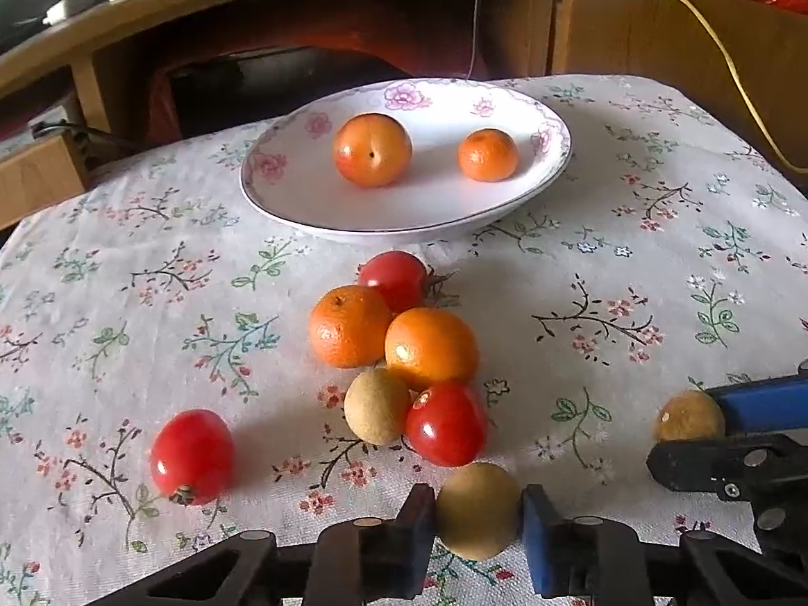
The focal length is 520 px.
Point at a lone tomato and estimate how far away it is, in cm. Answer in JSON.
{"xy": [193, 457], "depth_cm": 15.4}
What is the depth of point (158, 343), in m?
0.21
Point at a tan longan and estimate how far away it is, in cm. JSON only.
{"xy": [480, 519], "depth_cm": 13.8}
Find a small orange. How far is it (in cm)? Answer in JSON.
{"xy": [488, 155], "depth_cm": 26.2}
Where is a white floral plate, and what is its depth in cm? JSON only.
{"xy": [316, 203], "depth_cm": 26.5}
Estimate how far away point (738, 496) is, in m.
0.14
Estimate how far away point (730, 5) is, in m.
0.36
